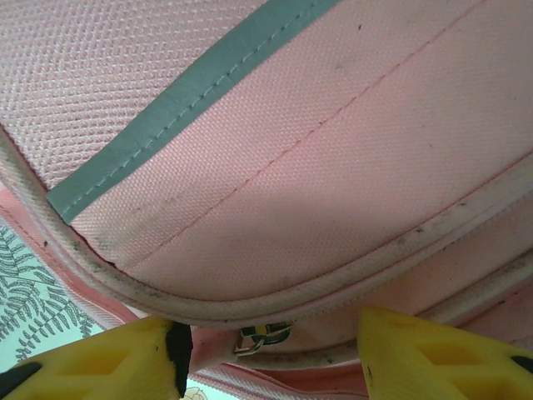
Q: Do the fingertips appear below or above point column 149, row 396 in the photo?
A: above
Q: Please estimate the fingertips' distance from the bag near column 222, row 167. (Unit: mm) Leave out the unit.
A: 48
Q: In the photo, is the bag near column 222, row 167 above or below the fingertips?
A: above
